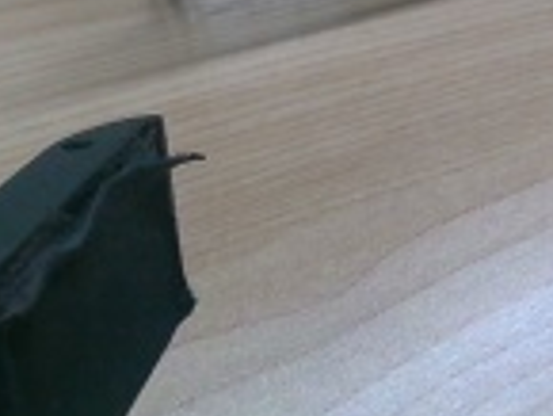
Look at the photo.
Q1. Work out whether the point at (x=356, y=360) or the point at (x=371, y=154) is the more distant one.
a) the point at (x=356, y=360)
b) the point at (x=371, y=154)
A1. b)

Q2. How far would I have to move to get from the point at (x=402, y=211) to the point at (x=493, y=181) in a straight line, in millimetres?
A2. 23mm.

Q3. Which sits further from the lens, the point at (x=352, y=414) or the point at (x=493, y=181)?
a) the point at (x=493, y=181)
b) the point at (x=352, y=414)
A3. a)

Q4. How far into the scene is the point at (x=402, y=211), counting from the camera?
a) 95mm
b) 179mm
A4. b)

